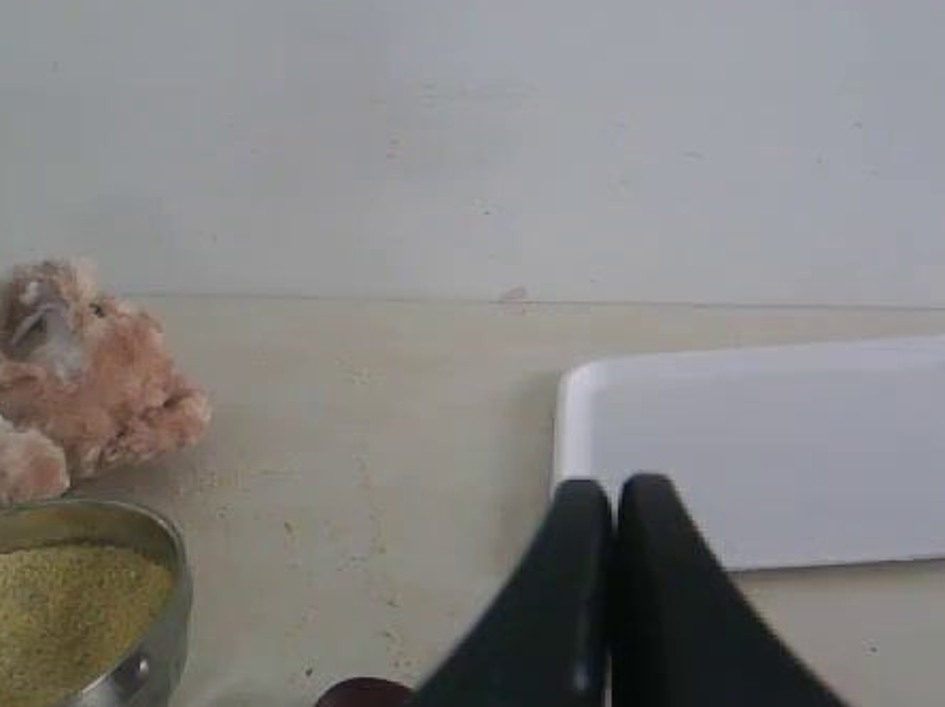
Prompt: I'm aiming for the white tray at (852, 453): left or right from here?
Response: right

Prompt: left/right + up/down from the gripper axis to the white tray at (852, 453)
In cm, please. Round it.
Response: 12 to the right / 20 down

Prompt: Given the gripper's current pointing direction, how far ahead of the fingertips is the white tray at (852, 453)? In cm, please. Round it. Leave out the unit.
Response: 37

